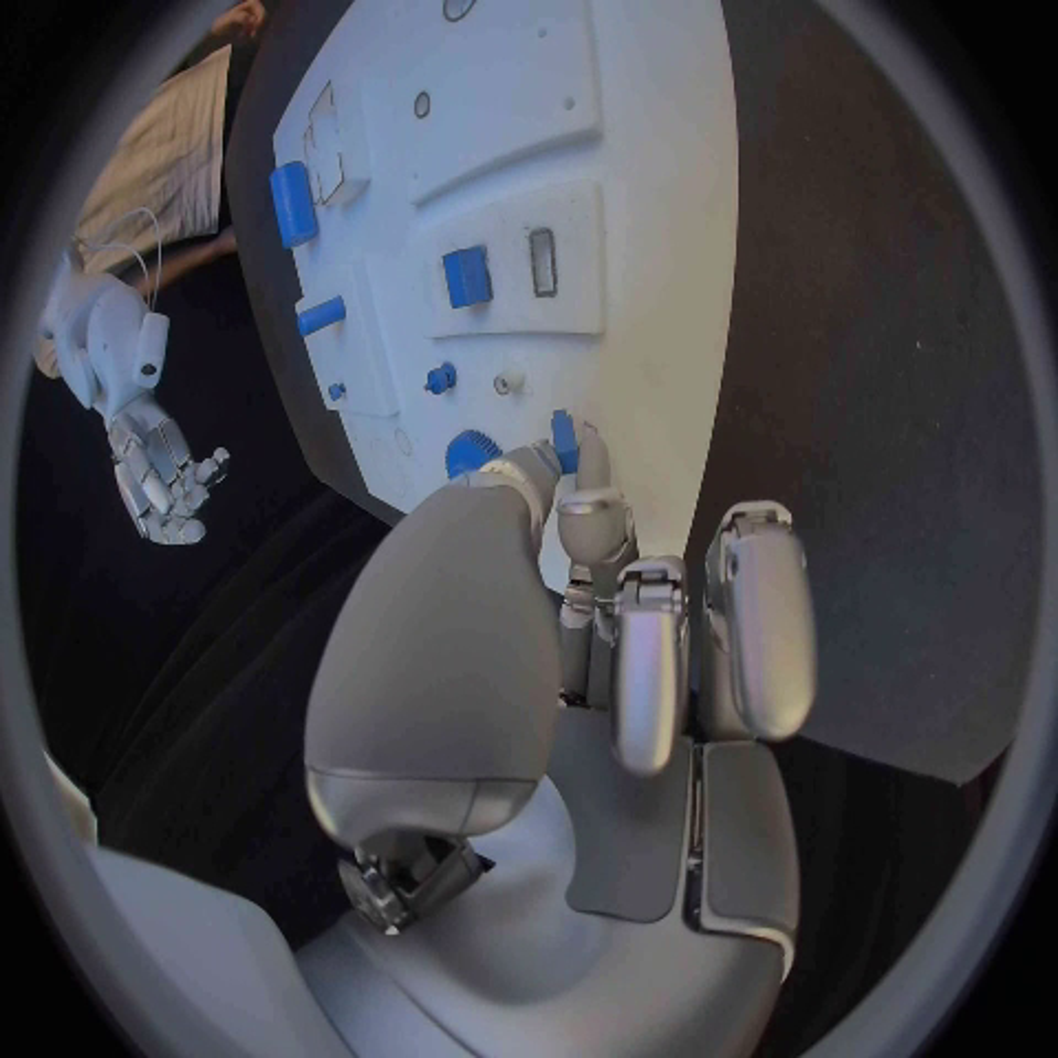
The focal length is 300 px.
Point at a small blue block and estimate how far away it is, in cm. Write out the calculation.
Pixel: (468, 276)
Edge pixels: (461, 249), (473, 303)
Size in pixels = √((473 − 461)² + (303 − 249)²) = 55 px
Physical size ≈ 2.1 cm
Distance = focal length × physical size ÷ size in pixels = 300 × 2.1 ÷ 55 = 11.5 cm
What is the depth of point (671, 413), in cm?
12.4
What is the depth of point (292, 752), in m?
0.412
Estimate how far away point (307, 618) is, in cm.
61.8
